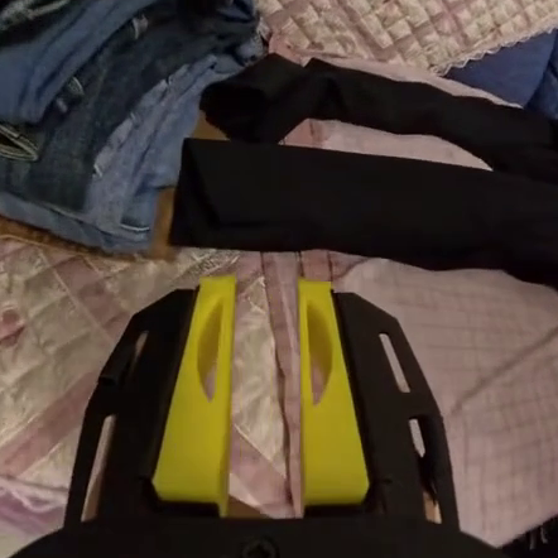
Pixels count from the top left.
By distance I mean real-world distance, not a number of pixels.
As the crow flies, the spot at pixel [307, 70] to the spot at pixel [340, 162] is 23 centimetres.
Between the spot at pixel [24, 10] and the spot at pixel [340, 162], the one that comes first in depth is the spot at pixel [24, 10].
The additional distance from the camera to the spot at pixel [437, 9], beyond the spot at pixel [97, 110], is 29 centimetres.
The z-distance from the camera to the spot at pixel [287, 211] is 32 centimetres.
Depth comparison of the spot at pixel [307, 70] and the spot at pixel [188, 63]: the farther is the spot at pixel [307, 70].
From the spot at pixel [97, 110] to the spot at pixel [437, 9] it is 64 centimetres.
